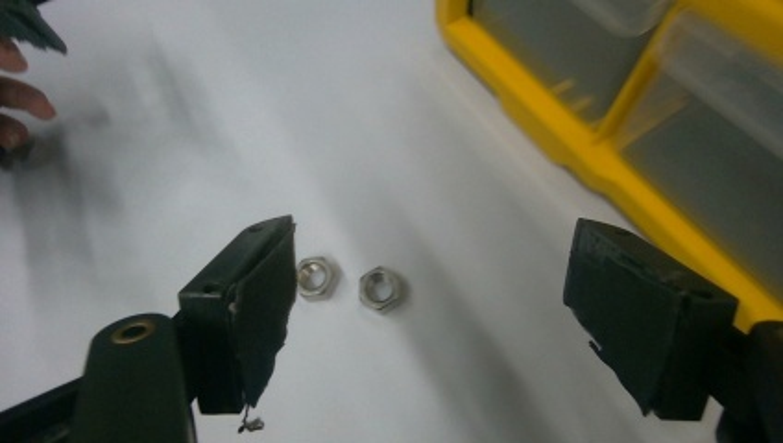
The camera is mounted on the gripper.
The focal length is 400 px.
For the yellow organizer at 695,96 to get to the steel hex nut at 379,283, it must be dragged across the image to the left.
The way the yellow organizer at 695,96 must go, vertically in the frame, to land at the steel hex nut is down.
